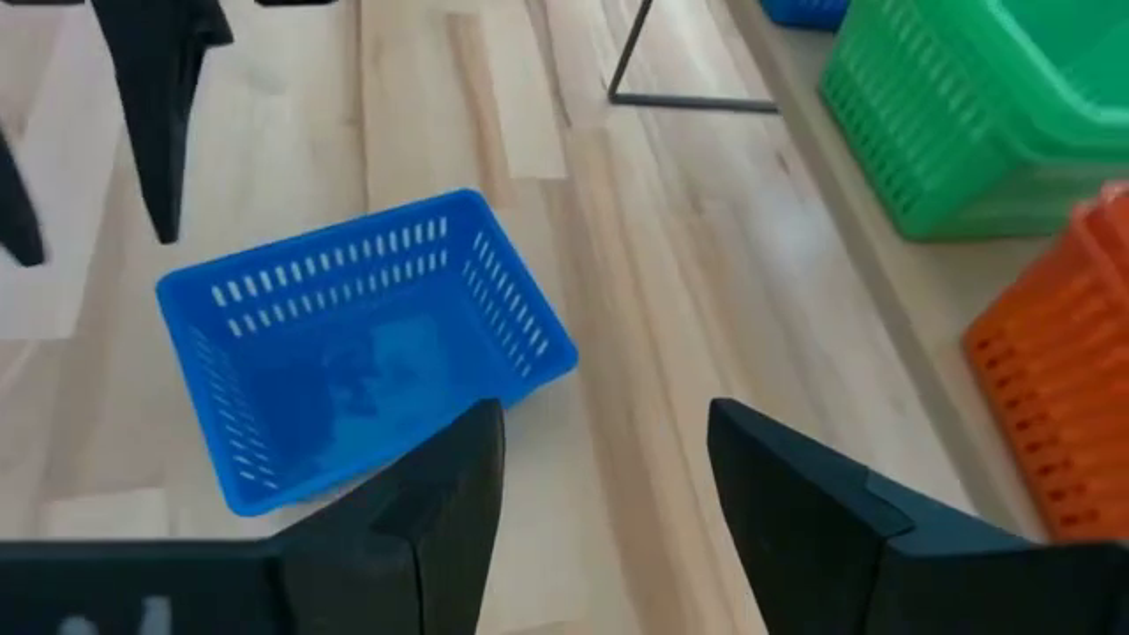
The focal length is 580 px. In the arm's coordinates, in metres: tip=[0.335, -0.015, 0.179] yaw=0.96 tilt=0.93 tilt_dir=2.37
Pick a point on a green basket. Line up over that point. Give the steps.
Green basket: pixel (974, 87)
Spot straight below the gripper: (505, 571)
Gap right in the image: about 0.117 m
Gap up in the image: about 0.114 m
Image right, in the arm's axes = (cos(yaw), sin(yaw)) = (cos(0.96), sin(0.96)) = (0.574, 0.819)
Image up, in the arm's axes = (-sin(yaw), cos(yaw)) = (-0.819, 0.574)
Move = gap right * image right + gap up * image up = 0.117 * (0.574, 0.819) + 0.114 * (-0.819, 0.574) = (-0.026, 0.161) m
Goal = tip + move = (0.335, -0.015) + (-0.026, 0.161) = (0.309, 0.146) m
Distance to move = sqrt((-0.026)^2 + 0.161^2) = 0.163 m
Lined up already (within 0.02 m)? 0.163 >= 0.02, so no
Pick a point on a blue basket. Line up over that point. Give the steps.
Blue basket: pixel (350, 328)
Spot straight below the gripper: (505, 571)
Gap right in the image: about -0.091 m
Gap up in the image: about 0.117 m
Image right, in the arm's axes = (cos(yaw), sin(yaw)) = (cos(0.96), sin(0.96)) = (0.574, 0.819)
Image up, in the arm's axes = (-sin(yaw), cos(yaw)) = (-0.819, 0.574)
Move = gap right * image right + gap up * image up = -0.091 * (0.574, 0.819) + 0.117 * (-0.819, 0.574) = (-0.148, -0.007) m
Goal = tip + move = (0.335, -0.015) + (-0.148, -0.007) = (0.187, -0.022) m
Distance to move = sqrt((-0.148)^2 + (-0.007)^2) = 0.148 m
Lined up already (within 0.02 m)? 0.148 >= 0.02, so no
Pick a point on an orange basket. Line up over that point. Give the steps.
Orange basket: pixel (1048, 336)
Spot straight below the gripper: (505, 571)
Gap right in the image: about 0.138 m
Gap up in the image: about 0.043 m
Image right, in the arm's axes = (cos(yaw), sin(yaw)) = (cos(0.96), sin(0.96)) = (0.574, 0.819)
Image up, in the arm's axes = (-sin(yaw), cos(yaw)) = (-0.819, 0.574)
Move = gap right * image right + gap up * image up = 0.138 * (0.574, 0.819) + 0.043 * (-0.819, 0.574) = (0.044, 0.138) m
Goal = tip + move = (0.335, -0.015) + (0.044, 0.138) = (0.379, 0.123) m
Distance to move = sqrt(0.044^2 + 0.138^2) = 0.145 m
Lined up already (within 0.02 m)? 0.145 >= 0.02, so no
